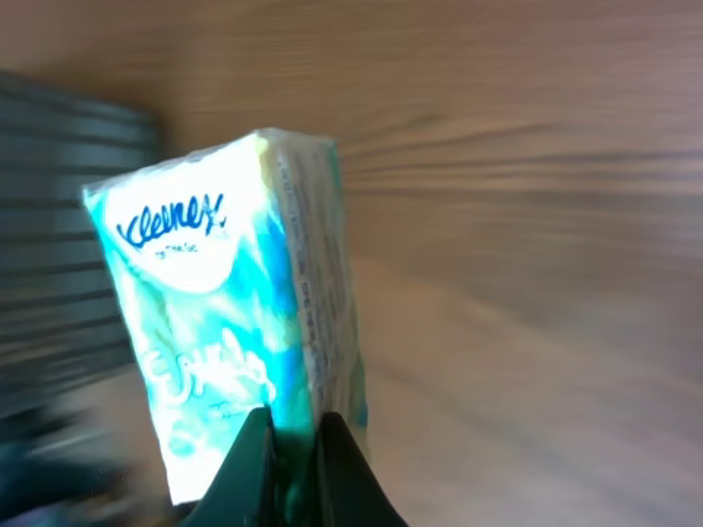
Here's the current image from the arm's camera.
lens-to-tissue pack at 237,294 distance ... 0.082 m.
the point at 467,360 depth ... 0.330 m.
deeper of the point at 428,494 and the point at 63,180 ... The point at 63,180.
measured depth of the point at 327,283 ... 0.095 m.
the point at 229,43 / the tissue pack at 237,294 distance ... 0.467 m.
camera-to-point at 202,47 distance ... 0.502 m.
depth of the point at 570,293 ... 0.289 m.
